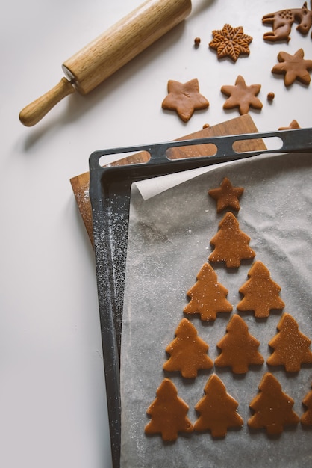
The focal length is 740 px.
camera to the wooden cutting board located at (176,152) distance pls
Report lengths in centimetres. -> 98 centimetres.
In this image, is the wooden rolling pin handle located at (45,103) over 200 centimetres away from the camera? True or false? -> False.
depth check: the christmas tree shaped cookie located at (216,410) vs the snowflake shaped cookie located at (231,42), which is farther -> The snowflake shaped cookie.
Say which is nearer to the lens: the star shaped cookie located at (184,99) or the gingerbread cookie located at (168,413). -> The gingerbread cookie.
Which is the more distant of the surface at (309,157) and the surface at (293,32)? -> The surface at (293,32).
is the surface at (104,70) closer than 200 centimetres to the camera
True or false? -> True.
